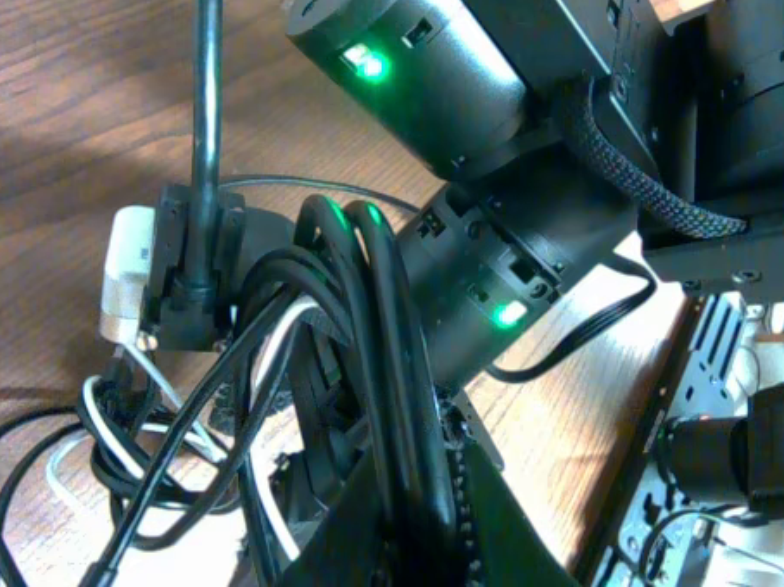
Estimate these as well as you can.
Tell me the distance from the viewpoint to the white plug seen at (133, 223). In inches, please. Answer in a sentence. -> The range from the camera to the white plug seen at (133, 223) is 6.1in.
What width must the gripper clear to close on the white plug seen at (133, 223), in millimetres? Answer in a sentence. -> The white plug seen at (133, 223) measures 11mm across.
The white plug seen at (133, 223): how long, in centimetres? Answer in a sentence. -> Based on the photo, the length of the white plug seen at (133, 223) is estimated at 3.9cm.
